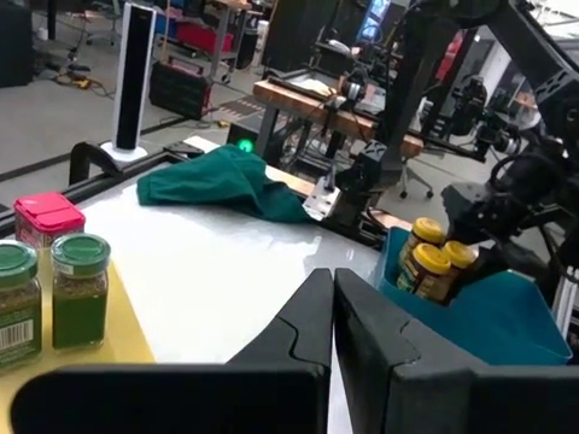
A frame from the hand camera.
Is it the spot at (x=80, y=21) or the spot at (x=46, y=183) that's closer to the camera?
The spot at (x=46, y=183)
Figure out the depth difference between the spot at (x=250, y=221) and the closer spot at (x=118, y=259)
(Unit: metres)
0.18 meters
Quick check: how far is the spot at (x=118, y=259) from the spot at (x=246, y=53) in metres?
5.31 meters
Find the distance between the spot at (x=24, y=91) and the camera. (Unit: metres)
3.15 meters
